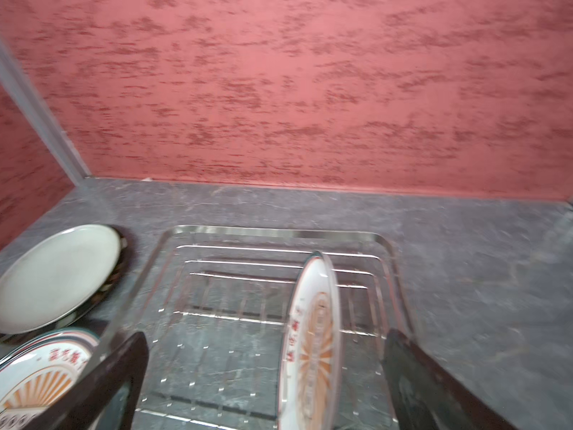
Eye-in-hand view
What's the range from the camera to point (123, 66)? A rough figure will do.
0.46 m
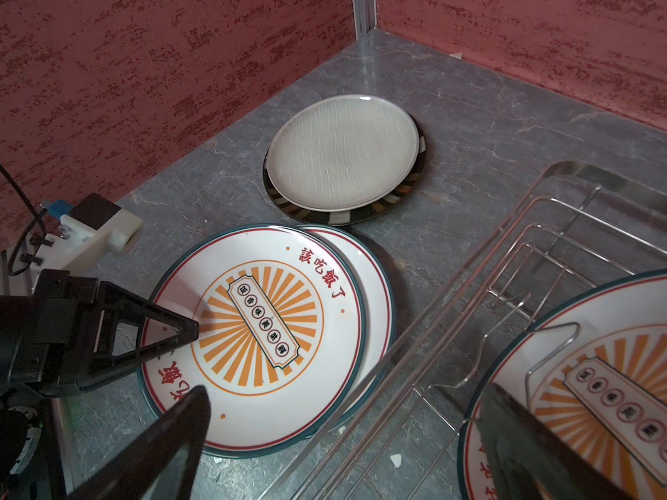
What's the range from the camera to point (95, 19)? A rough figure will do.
0.37 m
